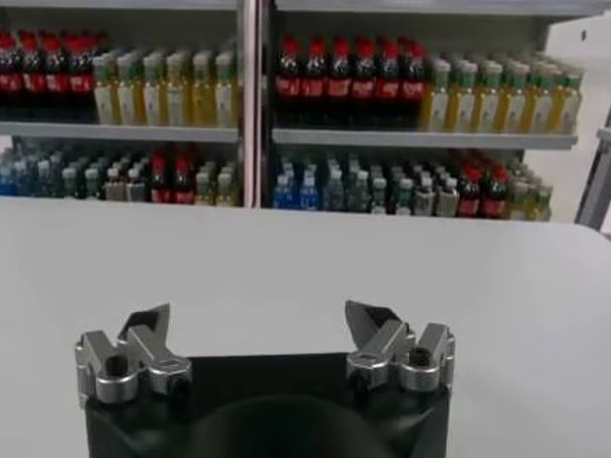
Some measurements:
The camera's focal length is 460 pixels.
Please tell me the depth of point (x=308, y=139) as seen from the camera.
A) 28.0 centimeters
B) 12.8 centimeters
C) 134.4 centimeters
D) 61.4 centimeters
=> C)
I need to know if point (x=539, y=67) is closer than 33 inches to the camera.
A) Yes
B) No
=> B)
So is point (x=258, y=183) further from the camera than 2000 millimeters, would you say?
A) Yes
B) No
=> B)
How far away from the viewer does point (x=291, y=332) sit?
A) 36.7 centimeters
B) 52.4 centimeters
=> A)
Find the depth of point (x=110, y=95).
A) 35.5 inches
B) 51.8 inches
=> B)
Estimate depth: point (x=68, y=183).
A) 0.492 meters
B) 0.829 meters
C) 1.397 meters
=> C)
